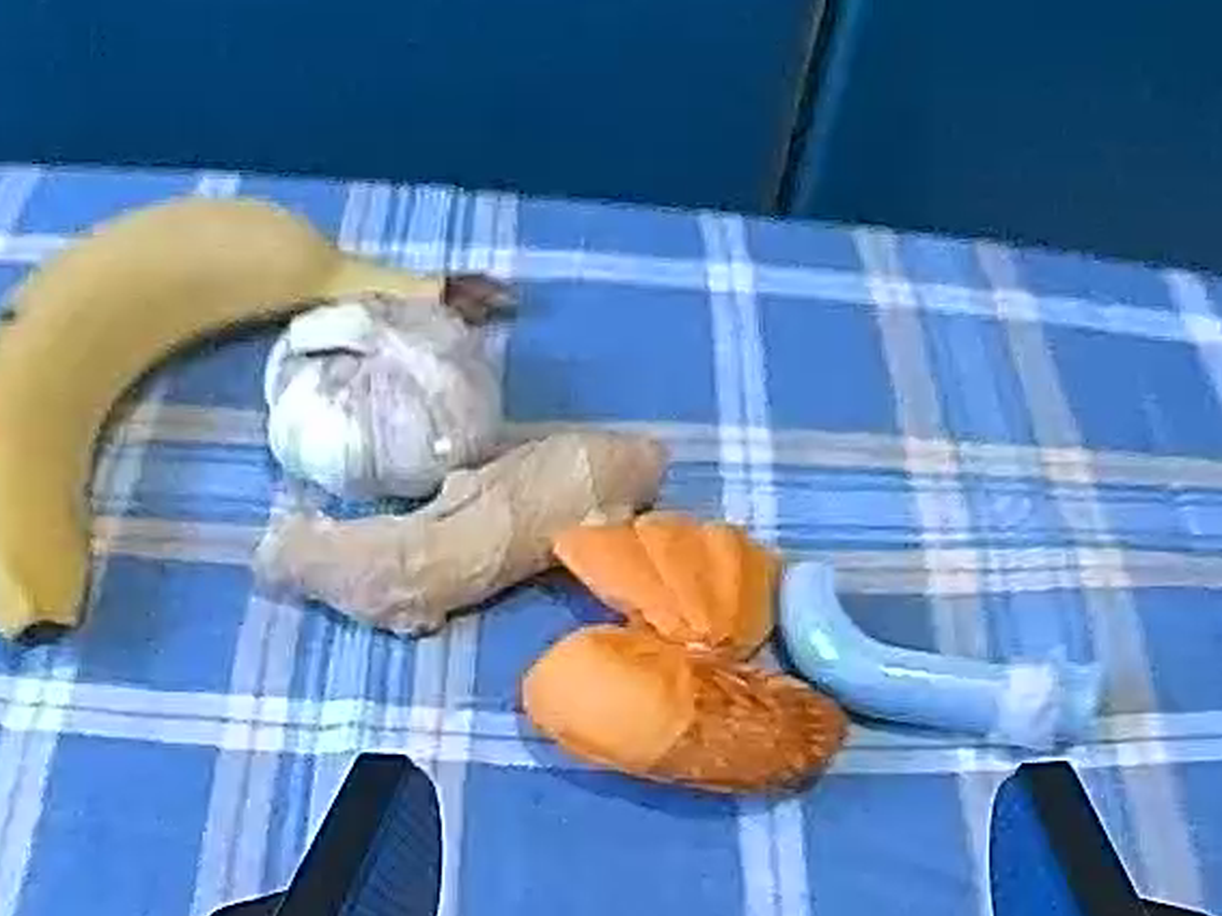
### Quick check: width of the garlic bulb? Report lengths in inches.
Approximately 2 inches

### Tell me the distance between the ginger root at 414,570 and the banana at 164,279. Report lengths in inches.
Approximately 4 inches

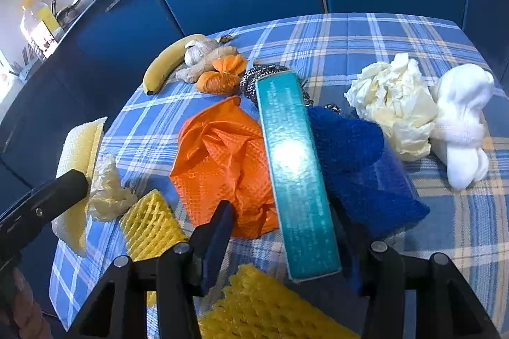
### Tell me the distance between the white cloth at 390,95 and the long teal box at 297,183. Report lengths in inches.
Approximately 3 inches

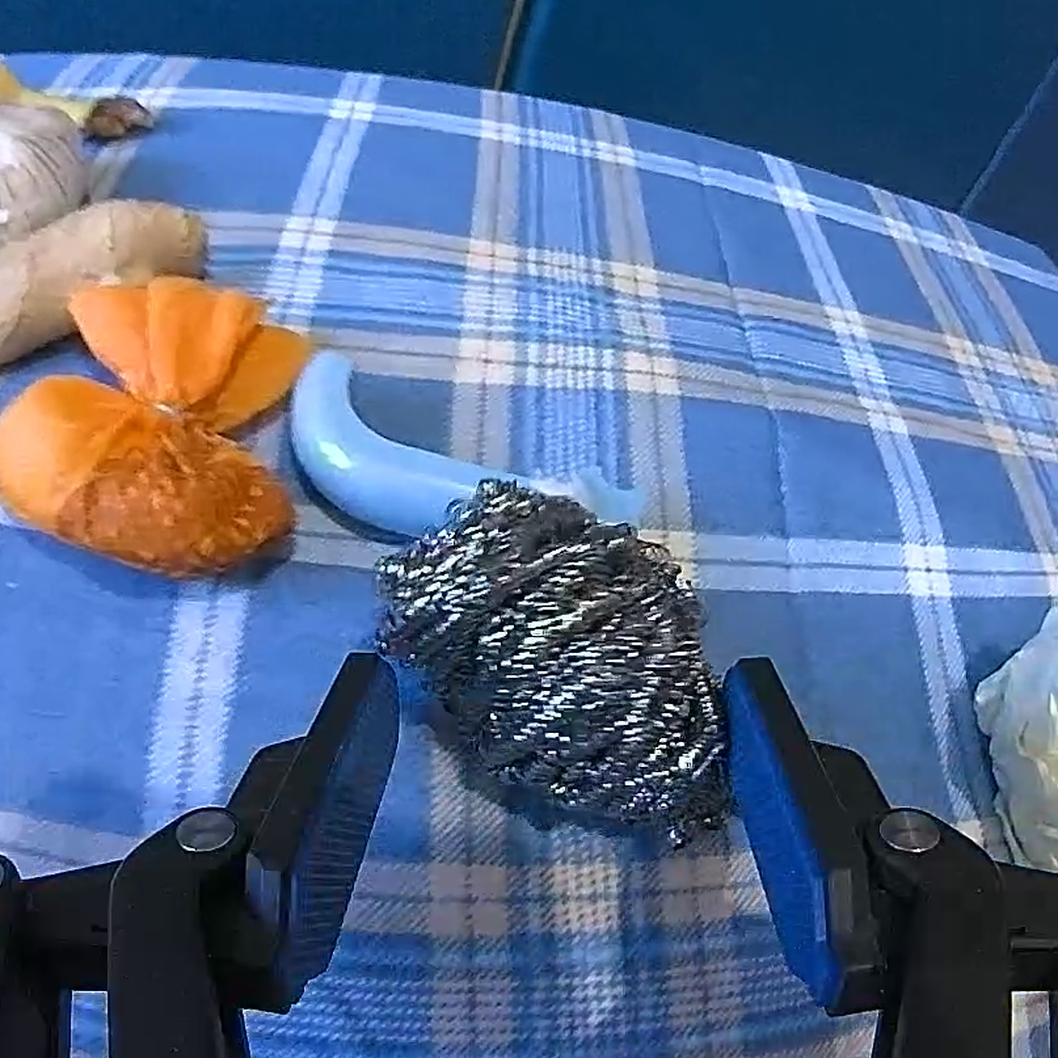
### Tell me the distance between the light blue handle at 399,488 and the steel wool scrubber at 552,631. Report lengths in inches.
Approximately 2 inches

